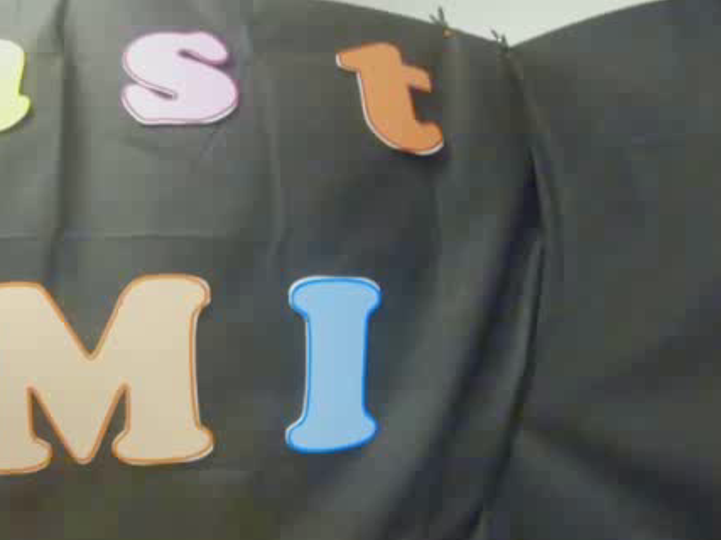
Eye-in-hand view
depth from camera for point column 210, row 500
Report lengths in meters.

approx. 0.731 m

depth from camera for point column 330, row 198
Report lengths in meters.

approx. 0.936 m

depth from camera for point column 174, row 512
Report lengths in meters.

approx. 0.699 m

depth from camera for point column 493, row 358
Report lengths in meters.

approx. 1.050 m

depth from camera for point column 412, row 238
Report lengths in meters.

approx. 1.007 m

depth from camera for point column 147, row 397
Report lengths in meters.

approx. 0.709 m

